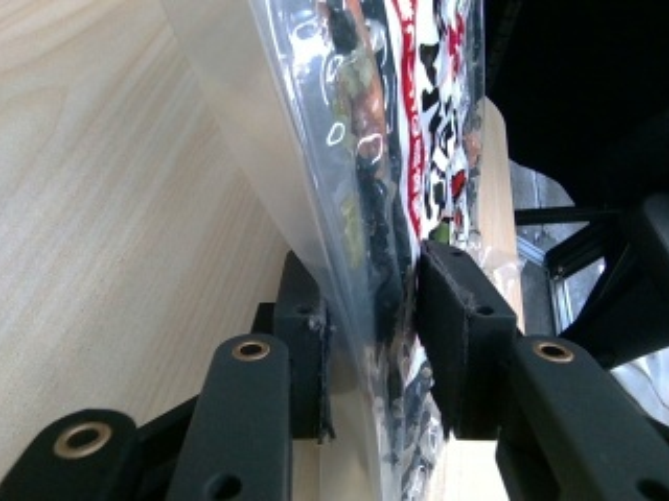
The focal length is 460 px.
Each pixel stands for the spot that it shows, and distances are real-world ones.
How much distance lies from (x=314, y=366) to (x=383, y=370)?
23 mm

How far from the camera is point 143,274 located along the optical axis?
0.15 m

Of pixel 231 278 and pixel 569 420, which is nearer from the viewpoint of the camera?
pixel 569 420

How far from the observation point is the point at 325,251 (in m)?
0.09

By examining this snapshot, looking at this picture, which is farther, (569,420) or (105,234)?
(105,234)

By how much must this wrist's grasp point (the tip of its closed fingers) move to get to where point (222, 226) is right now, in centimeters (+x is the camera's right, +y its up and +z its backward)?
(-5.3, 1.7, -6.3)

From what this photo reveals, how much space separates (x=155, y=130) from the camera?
7.29 inches

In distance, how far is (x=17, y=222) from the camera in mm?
140

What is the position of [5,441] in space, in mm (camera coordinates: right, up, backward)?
(-82, -48, -112)

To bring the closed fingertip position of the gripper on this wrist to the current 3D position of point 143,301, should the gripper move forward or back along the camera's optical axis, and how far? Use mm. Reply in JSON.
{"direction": "forward", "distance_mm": 33}

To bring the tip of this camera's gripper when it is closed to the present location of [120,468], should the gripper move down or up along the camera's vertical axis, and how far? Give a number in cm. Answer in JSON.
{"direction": "down", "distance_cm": 1.8}

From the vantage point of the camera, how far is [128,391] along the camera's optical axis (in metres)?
0.13

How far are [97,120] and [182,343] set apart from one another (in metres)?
0.10

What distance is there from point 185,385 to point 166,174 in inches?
3.24

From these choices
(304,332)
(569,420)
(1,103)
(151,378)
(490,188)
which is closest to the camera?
(569,420)

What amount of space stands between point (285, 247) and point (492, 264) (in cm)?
12.2

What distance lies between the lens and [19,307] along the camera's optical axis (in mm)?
129

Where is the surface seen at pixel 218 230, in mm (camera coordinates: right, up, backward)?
(-45, 8, -175)

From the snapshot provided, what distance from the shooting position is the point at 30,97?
16.5cm

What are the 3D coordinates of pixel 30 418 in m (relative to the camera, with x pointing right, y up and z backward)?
(-0.079, -0.044, -0.117)

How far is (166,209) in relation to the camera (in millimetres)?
168

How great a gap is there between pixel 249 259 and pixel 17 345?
0.08 metres

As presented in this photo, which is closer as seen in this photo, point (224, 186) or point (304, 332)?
point (304, 332)

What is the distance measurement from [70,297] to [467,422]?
0.12 metres

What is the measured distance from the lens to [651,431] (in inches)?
2.15

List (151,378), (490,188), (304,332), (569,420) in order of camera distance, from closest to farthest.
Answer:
(569,420) < (304,332) < (151,378) < (490,188)

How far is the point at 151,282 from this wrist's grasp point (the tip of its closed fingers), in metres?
0.08
